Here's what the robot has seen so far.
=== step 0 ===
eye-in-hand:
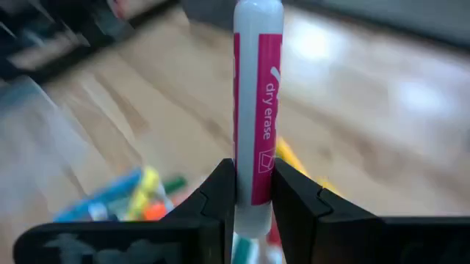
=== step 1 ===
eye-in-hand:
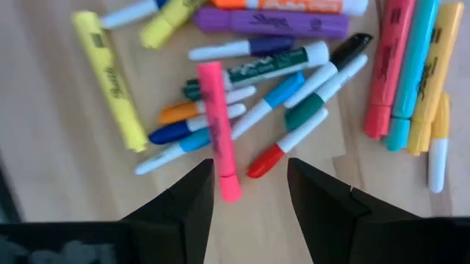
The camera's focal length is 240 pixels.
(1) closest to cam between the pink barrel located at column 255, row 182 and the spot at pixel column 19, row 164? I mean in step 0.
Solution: pink barrel located at column 255, row 182
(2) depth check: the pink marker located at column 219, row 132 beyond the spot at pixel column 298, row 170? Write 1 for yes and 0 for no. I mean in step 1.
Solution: 1
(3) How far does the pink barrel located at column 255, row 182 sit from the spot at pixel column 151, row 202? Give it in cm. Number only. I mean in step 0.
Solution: 23
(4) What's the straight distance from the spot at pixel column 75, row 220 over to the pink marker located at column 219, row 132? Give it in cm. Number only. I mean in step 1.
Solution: 17
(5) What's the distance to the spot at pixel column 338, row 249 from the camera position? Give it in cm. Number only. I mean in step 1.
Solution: 7
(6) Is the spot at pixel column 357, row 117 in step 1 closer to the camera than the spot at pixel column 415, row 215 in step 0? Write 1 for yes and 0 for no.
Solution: 1
